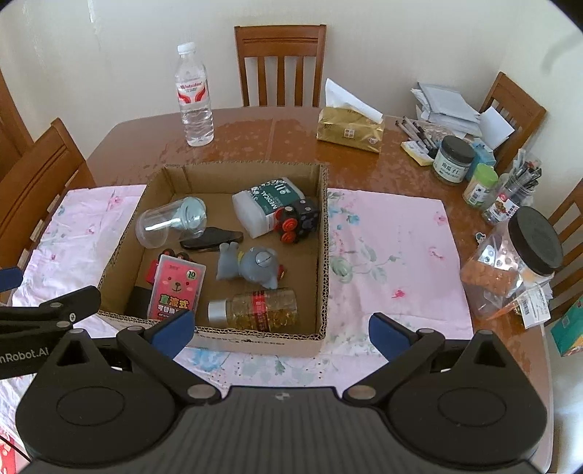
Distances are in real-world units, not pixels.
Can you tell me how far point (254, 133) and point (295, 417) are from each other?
1.880ft

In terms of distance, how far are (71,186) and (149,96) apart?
3.144 feet

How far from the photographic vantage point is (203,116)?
1.552 ft

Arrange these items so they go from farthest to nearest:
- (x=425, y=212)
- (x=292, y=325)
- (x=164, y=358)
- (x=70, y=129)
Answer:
(x=70, y=129)
(x=425, y=212)
(x=292, y=325)
(x=164, y=358)

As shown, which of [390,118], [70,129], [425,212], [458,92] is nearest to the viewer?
[425,212]

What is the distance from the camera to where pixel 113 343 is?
0.256 feet

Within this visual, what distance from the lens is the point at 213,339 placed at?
0.25m

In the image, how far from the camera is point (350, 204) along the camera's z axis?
1.372 feet

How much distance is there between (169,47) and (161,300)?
1.26m

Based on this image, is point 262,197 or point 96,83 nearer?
point 262,197

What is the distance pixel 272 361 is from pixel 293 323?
0.193 feet

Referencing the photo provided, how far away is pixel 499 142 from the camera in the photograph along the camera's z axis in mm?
836

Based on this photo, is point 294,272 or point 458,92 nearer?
point 294,272

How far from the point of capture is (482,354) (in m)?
0.07

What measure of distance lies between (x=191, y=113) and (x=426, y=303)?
51.8cm

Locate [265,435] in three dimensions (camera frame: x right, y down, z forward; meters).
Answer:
(-0.003, 0.035, 0.043)

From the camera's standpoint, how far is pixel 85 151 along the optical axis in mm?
1395

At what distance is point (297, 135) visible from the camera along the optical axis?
53.5 centimetres

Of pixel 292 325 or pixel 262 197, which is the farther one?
pixel 262 197

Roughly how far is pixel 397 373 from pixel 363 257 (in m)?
0.31

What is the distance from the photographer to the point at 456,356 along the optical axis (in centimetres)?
7.6

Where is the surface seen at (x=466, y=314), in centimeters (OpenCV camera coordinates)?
(25.7, 8.9, 30.6)

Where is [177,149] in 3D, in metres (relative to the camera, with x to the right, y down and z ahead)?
(-0.224, -0.216, 0.523)
